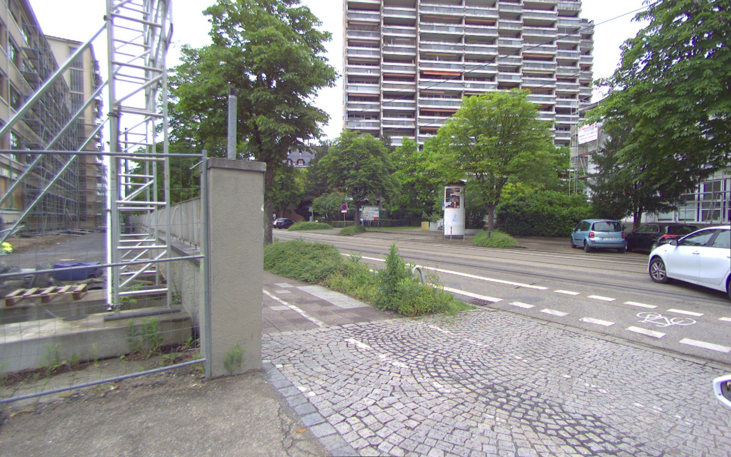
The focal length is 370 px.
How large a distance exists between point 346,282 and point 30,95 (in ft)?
19.9

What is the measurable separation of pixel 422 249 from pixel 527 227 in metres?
14.1

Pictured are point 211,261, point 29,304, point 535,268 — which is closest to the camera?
point 211,261

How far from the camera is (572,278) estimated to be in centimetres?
979

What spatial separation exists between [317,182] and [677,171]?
2047 inches

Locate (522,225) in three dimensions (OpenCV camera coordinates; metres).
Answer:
(11.81, -0.46, 28.77)

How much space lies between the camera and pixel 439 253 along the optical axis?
16224 mm

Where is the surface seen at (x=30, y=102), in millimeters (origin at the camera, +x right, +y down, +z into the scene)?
(-3389, -1241, 3762)

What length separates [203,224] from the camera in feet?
11.2

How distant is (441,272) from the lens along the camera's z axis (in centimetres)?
1123

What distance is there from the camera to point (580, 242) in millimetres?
19048

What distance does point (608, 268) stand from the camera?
37.3ft

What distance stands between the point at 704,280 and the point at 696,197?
25.7 meters

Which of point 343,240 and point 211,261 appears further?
point 343,240

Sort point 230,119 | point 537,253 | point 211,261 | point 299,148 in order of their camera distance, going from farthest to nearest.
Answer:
point 537,253
point 299,148
point 230,119
point 211,261

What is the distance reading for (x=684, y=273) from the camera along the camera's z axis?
331 inches

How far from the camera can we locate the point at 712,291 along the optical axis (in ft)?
26.1

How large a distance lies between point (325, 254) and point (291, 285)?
2314mm

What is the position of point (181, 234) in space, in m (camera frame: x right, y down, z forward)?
(-3.35, 0.06, 6.69)

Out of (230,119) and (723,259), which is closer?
(230,119)

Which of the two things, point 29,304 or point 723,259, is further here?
point 723,259

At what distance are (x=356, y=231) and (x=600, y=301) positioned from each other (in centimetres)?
3119

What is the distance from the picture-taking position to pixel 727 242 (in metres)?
7.40
